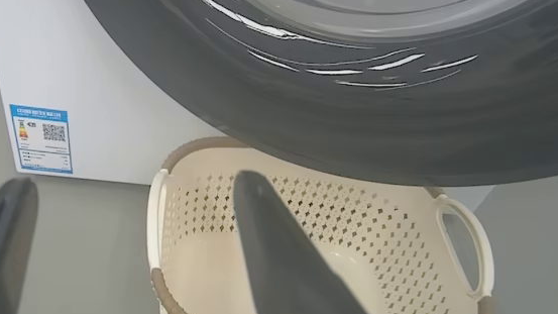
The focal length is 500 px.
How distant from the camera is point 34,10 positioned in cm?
39.6

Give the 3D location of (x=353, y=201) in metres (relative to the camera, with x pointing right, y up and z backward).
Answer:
(0.074, -0.046, -0.571)

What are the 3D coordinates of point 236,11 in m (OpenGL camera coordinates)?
(-0.031, 0.110, -0.373)

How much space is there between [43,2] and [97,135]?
0.570 ft

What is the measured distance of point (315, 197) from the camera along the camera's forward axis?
567mm

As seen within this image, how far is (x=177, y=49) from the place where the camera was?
1.226 feet

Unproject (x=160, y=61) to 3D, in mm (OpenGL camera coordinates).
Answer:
(-91, 74, -374)

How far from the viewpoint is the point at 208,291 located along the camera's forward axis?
1.769ft

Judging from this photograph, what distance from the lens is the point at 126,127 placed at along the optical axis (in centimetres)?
51.6

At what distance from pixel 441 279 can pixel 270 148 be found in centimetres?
22.2

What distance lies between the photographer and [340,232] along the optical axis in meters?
0.591

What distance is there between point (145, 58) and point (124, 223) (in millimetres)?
259

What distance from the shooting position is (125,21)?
36.5cm

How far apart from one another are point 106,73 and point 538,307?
518 millimetres

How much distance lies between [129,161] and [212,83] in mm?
226

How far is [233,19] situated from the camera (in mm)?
375

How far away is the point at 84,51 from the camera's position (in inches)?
17.17

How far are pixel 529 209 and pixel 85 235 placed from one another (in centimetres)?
55.4
